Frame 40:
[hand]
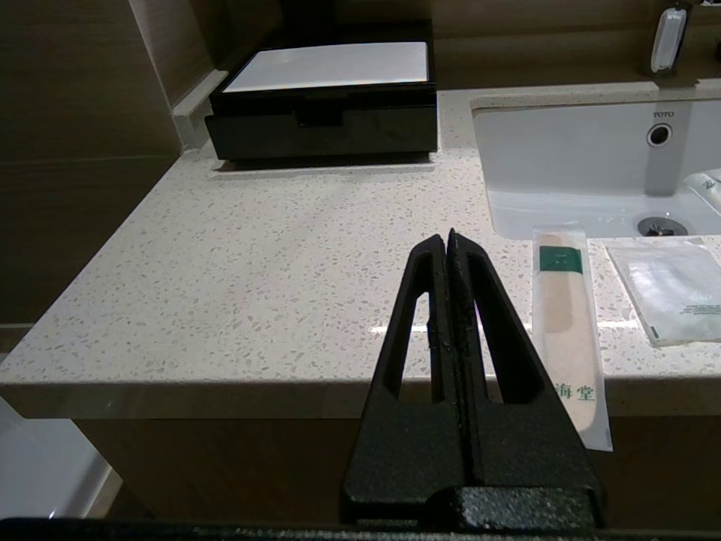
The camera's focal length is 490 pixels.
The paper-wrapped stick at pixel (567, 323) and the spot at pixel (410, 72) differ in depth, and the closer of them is the paper-wrapped stick at pixel (567, 323).
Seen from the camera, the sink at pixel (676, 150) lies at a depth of 23.2 inches.
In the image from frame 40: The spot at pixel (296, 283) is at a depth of 14.4 inches.
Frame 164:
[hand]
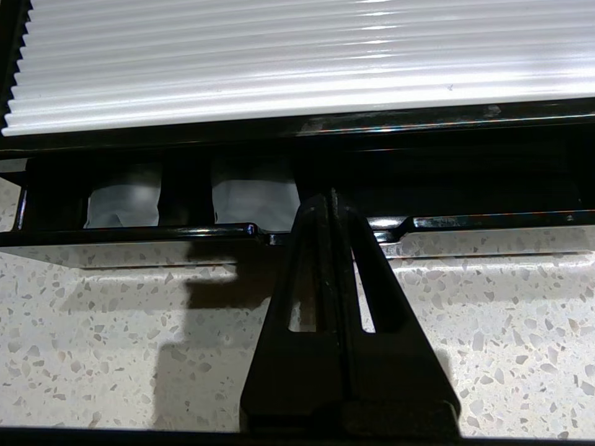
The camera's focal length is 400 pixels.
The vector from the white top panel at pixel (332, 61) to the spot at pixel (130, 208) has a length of 3.4 inches.
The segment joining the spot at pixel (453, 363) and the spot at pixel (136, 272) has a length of 5.3 inches.
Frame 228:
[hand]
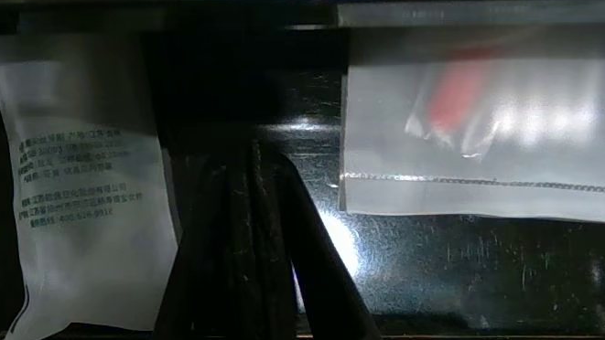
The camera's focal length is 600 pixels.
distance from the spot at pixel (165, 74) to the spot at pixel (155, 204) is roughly 1.1 inches
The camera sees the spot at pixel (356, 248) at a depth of 5.4 inches.
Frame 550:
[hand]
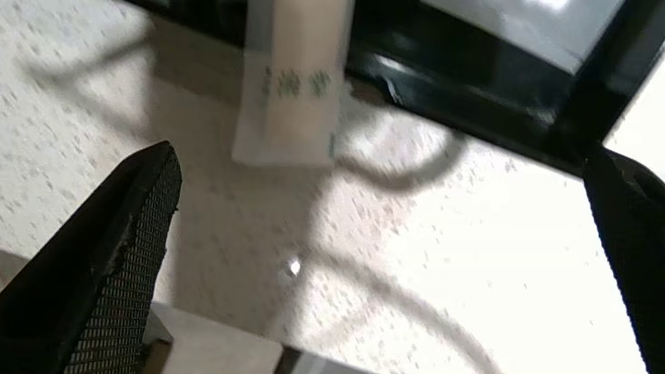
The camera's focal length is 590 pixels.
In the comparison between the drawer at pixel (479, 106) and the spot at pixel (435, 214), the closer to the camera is the drawer at pixel (479, 106).
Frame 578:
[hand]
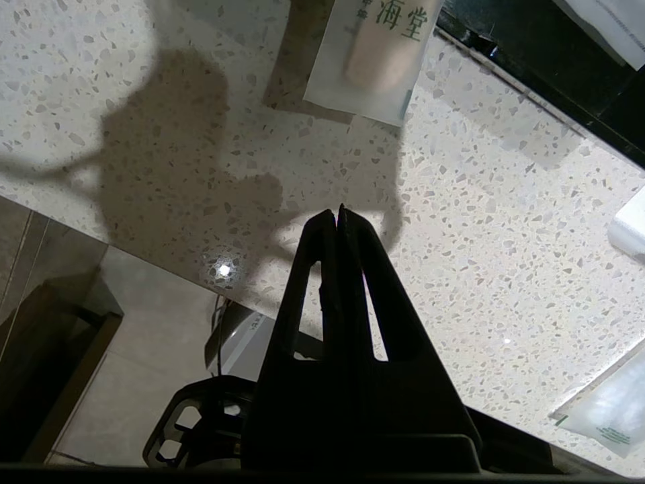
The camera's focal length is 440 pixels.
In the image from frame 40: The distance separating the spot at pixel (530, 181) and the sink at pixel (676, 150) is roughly 7.4 inches.
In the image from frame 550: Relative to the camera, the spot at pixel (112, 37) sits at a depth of 10.0 inches.
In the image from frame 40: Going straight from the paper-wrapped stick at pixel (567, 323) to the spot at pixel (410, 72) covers 12.4 inches.
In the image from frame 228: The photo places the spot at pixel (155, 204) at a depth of 5.1 inches.
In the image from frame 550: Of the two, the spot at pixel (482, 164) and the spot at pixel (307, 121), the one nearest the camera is the spot at pixel (307, 121).
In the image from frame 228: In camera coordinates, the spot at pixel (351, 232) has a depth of 5.4 inches.
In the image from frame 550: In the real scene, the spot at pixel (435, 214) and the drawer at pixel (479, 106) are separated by 2.6 inches, point to point.
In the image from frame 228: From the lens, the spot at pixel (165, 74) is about 5.2 inches away.
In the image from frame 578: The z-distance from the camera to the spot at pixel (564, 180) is 8.5 inches.
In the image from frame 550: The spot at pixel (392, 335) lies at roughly 12.2 inches from the camera.
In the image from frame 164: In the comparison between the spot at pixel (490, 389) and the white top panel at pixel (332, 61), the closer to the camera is the white top panel at pixel (332, 61).
